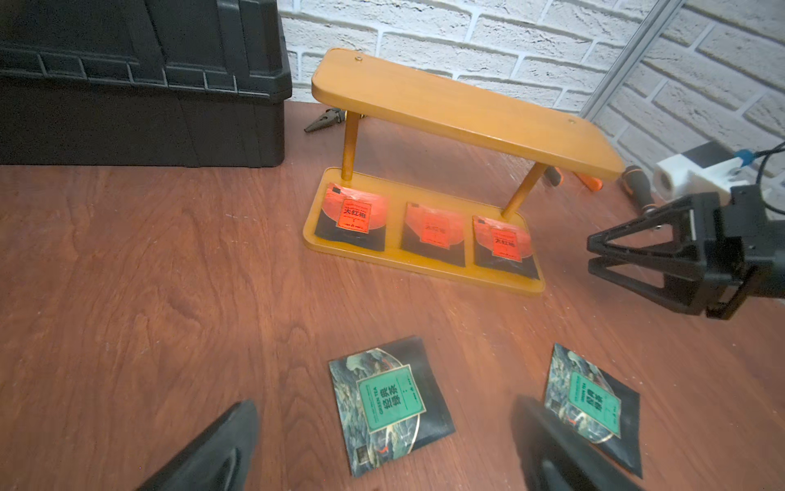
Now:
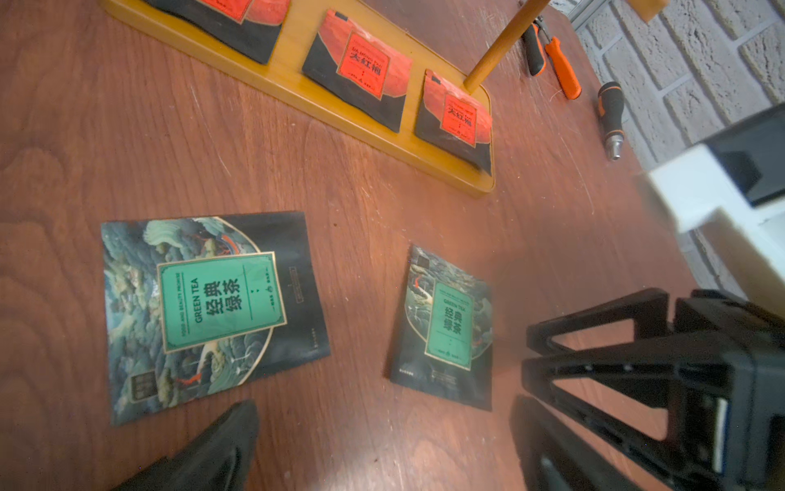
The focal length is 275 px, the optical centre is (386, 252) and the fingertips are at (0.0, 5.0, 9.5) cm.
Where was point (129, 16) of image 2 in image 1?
[318, 247]
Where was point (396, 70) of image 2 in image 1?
[454, 225]
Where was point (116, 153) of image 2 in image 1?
[325, 321]
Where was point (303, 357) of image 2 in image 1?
[439, 434]
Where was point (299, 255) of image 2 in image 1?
[422, 364]
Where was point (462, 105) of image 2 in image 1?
[504, 233]
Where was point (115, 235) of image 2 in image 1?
[335, 368]
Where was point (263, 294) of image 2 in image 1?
[409, 393]
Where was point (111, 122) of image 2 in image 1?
[320, 305]
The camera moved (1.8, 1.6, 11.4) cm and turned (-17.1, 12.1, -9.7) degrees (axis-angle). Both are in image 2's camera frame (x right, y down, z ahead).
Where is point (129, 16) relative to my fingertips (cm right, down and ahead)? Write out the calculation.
In image 1: (318, 247)
Lens distortion: small
With the camera's turn undone = (318, 247) rotated by (17.1, -12.1, 9.7) degrees = (255, 139)
Shift in x = 255 - 129 = 126 px
Pixels from centre = 255 - 386 = -131 px
Depth = (focal length * move right - pixels from centre * move ahead) / shift = (275 * 1.8 - (-131) * 11.4) / 126 = (495 - (-1493.4)) / 126 = 1988.4 / 126 = 15.8 cm
Right of the camera ≈ -14.8 cm
Down from the camera ≈ -12.8 cm
Offset = (right, down, depth) - fingertips = (-14.8, -12.8, 15.8) - (0.0, 5.0, 9.5) = (-14.8, -17.8, 6.3) cm
Between the fingers? no
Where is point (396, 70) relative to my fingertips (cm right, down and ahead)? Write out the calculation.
In image 1: (454, 225)
Lens distortion: small, but non-square pixels can throw off triangulation
Depth ≈ 23.8 cm
Right of the camera ≈ 0.9 cm
Down from the camera ≈ -14.8 cm
Offset = (right, down, depth) - fingertips = (0.9, -14.8, 23.8) - (0.0, 5.0, 9.5) = (0.9, -19.8, 14.3) cm
Between the fingers? no
